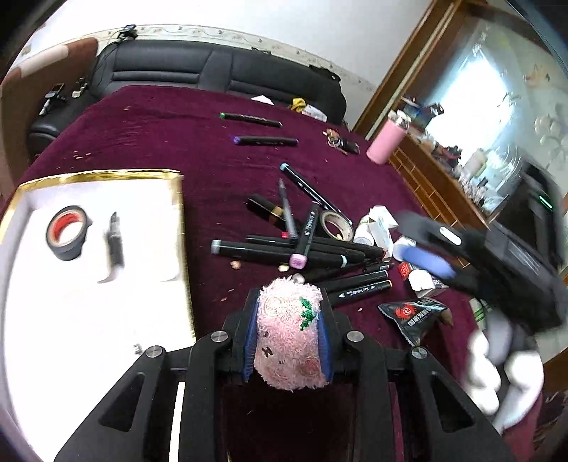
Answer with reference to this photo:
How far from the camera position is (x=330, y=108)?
133.0 centimetres

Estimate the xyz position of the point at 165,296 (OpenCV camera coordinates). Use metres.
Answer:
(-0.102, 0.047, 0.163)

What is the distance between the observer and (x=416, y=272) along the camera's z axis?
280mm

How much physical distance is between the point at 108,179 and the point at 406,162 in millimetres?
1327

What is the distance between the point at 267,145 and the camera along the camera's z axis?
392 mm

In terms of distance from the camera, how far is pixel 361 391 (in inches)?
1.92

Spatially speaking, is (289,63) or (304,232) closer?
(304,232)

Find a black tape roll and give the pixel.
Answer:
(67, 233)

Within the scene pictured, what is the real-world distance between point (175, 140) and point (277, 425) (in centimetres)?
39.9

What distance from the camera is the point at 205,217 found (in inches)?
9.31

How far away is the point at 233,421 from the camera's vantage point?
12.4cm

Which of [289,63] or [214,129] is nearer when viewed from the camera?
[214,129]

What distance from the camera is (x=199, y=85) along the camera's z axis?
38.66 inches

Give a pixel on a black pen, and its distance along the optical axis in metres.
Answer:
(114, 240), 0.166 metres

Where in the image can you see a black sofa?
(213,68)

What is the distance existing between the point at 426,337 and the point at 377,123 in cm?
167.8

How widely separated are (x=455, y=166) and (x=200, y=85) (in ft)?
5.102

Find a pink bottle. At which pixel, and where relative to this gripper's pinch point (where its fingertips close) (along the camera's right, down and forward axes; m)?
(385, 140), offset (0.293, -0.324, 0.404)

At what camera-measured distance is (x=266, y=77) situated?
1100 millimetres

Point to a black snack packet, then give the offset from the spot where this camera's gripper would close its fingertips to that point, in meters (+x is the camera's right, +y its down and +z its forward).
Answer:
(412, 315), offset (0.159, 0.057, 0.095)

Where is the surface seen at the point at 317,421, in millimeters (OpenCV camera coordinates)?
(30, 162, 144)

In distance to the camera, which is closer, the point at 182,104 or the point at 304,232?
the point at 304,232

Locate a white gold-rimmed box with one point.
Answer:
[99,176]
